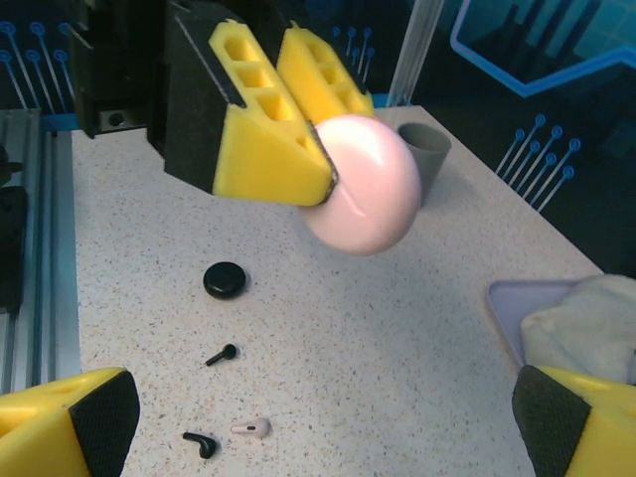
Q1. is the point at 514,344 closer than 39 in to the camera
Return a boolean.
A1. true

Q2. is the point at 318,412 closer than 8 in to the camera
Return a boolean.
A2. false

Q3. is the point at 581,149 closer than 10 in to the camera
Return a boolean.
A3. false

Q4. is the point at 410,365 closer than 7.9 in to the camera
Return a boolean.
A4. false

